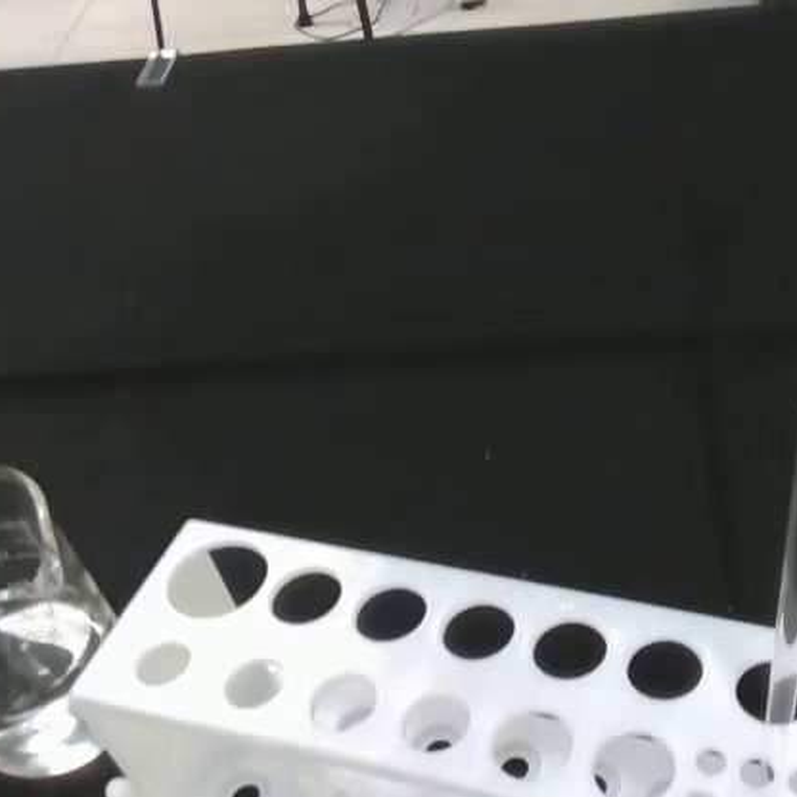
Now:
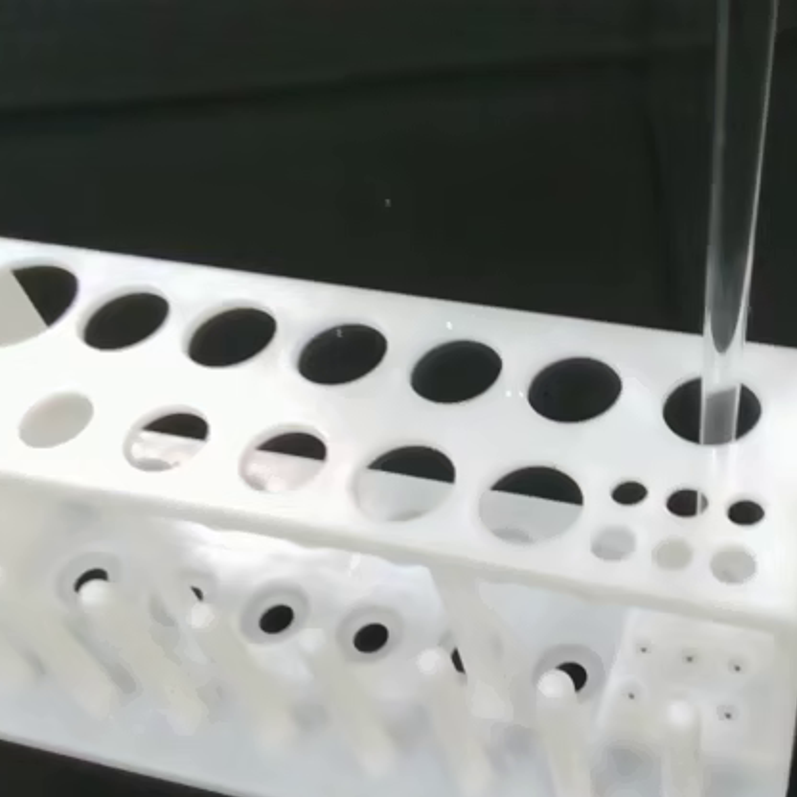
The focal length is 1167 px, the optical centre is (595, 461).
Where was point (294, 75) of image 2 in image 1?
[408, 340]
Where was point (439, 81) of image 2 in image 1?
[531, 348]
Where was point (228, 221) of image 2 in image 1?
[355, 471]
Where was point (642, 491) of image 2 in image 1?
[721, 761]
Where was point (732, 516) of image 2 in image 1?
[793, 786]
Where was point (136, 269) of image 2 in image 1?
[313, 552]
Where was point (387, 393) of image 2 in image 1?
[517, 668]
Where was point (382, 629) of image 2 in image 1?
out of view
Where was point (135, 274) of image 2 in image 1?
[311, 557]
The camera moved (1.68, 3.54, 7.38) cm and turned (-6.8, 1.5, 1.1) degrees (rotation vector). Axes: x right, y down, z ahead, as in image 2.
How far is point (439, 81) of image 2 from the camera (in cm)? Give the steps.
In image 1: (531, 348)
Lens distortion: small
Corrected for the turn = (531, 348) rotated by (6.8, -1.5, -1.1) degrees = (495, 207)
Parallax in y = 207 - 81 = 126 px
Pixels from centre = 207 - 461 = -254 px
Depth = (focal length * move down - pixels from centre * move ahead) / parallax = (1167 * 3.54 - (-254) * 7.38) / 126 = (4131.18 - (-1874.52)) / 126 = 6005.7 / 126 = 47.7 cm
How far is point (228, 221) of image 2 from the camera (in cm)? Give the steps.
In image 1: (355, 471)
Lens distortion: small
Corrected for the turn = (355, 471) rotated by (6.8, -1.5, -1.1) degrees = (320, 337)
Parallax in y = 337 - 221 = 116 px
Pixels from centre = 337 - 461 = -124 px
Depth = (focal length * move down - pixels from centre * move ahead) / parallax = (1167 * 3.54 - (-124) * 7.38) / 116 = (4131.18 - (-915.12)) / 116 = 5046.3 / 116 = 43.5 cm
